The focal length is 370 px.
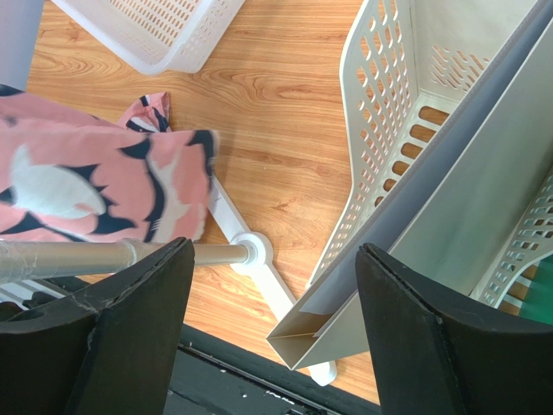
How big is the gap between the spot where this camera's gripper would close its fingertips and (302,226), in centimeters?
34.9

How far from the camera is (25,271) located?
0.647 feet

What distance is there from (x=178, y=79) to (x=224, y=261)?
0.326 meters

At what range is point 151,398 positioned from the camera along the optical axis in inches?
4.12

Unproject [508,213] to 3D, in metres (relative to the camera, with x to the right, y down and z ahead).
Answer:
(0.202, 0.005, 0.322)

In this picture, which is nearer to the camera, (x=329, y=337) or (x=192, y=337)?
(x=329, y=337)

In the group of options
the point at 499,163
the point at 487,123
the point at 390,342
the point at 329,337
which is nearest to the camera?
the point at 390,342

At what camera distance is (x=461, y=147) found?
0.155m

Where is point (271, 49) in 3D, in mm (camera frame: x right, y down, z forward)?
(-8, -227, 531)

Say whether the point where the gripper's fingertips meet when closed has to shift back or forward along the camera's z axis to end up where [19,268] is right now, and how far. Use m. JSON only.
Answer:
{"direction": "forward", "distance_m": 0.044}

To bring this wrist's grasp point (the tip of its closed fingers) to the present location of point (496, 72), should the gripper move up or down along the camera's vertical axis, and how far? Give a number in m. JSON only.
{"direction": "up", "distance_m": 0.071}

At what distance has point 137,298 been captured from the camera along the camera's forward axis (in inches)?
3.70

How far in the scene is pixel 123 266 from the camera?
0.869ft

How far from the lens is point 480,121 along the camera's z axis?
0.152 m

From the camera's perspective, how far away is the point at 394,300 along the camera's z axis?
0.097 m

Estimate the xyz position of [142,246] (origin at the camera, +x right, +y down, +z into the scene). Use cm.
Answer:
(-10.3, 3.0, 28.4)

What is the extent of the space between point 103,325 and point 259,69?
0.512 m

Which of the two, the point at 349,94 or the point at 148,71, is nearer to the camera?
the point at 349,94

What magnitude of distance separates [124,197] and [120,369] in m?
0.357

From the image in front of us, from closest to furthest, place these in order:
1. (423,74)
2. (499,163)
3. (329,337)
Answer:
(329,337) → (499,163) → (423,74)

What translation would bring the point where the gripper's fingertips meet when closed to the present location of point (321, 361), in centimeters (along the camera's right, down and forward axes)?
(2.5, 6.3, 4.2)

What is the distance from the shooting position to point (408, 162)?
446 millimetres

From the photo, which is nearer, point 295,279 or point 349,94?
point 349,94

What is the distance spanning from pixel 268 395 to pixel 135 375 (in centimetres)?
45.8

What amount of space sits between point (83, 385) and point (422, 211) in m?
0.135

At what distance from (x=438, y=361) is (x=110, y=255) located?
0.234 metres

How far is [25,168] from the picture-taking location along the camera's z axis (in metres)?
0.327
